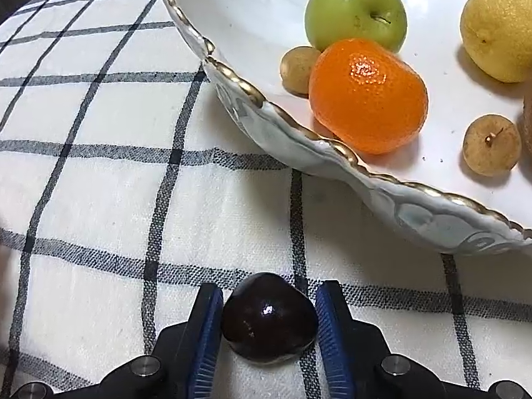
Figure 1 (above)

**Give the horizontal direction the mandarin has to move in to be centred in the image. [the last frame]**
left

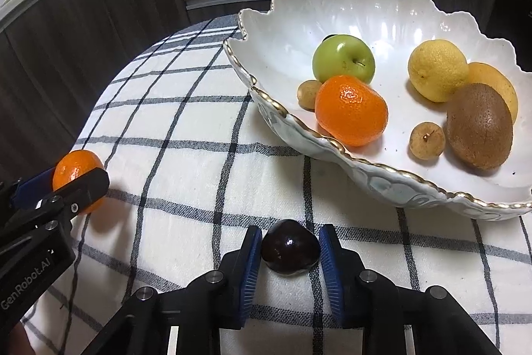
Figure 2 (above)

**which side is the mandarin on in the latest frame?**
right

